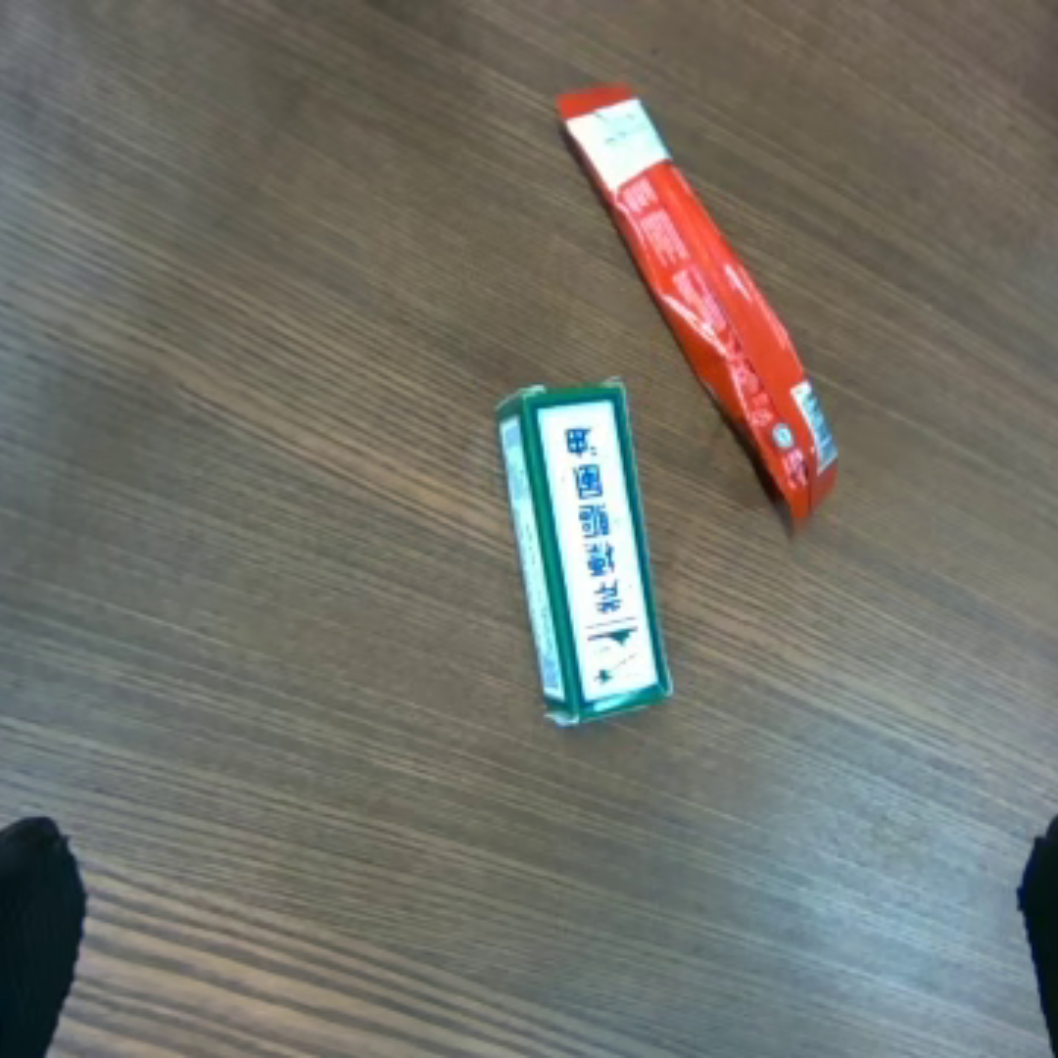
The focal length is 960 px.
To grasp the green packet @ [565, 436], what opening width is needed? Roughly is fine.
36 mm.
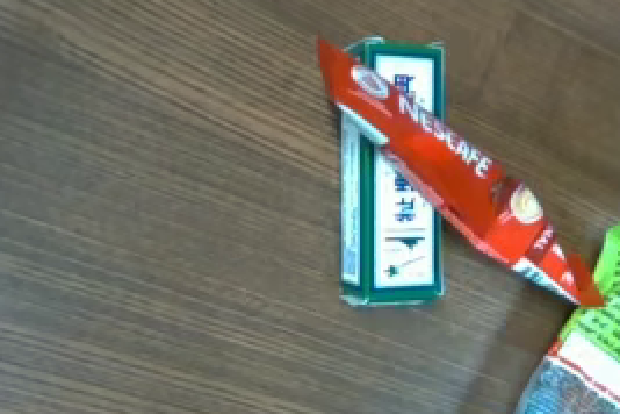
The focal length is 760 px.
To grasp the snack packet @ [484, 201], what opening width is needed? Roughly is fine.
26 mm.
